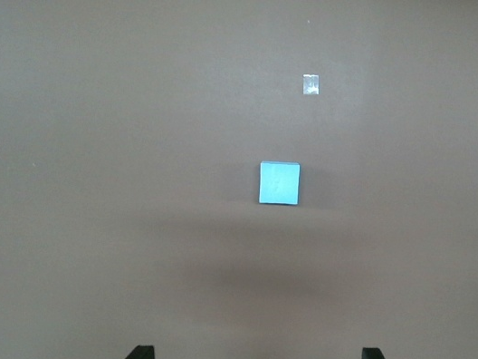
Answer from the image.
Prompt: How do I get my jaws over to the blue block? Need all three directions. Give it in cm.
Response: 0.7 centimetres right, 9.8 centimetres up, 38.4 centimetres forward

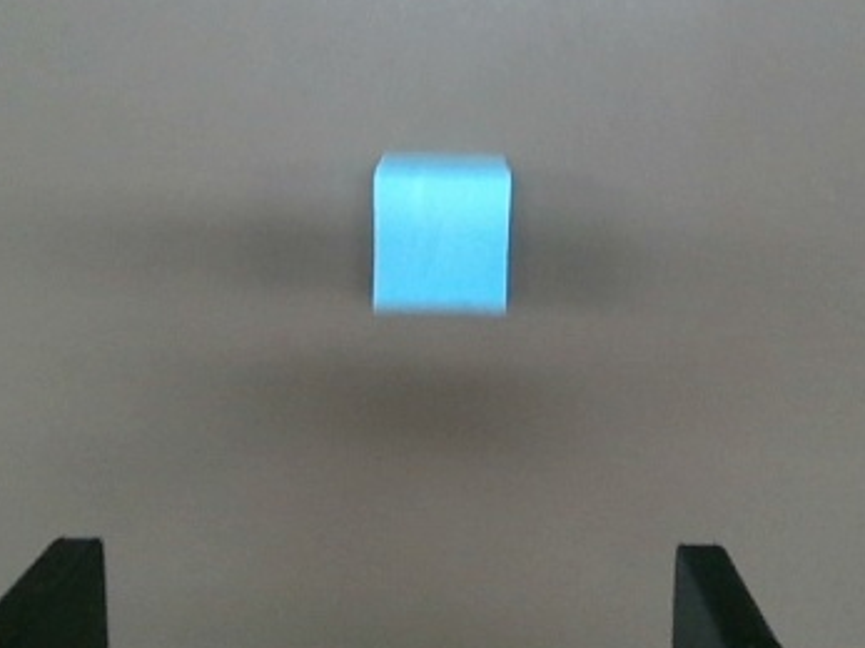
Prompt: How do I get my jaws over to the blue block? Need all three directions. Give it in cm.
Response: 0.5 centimetres right, 3.6 centimetres up, 26.4 centimetres forward

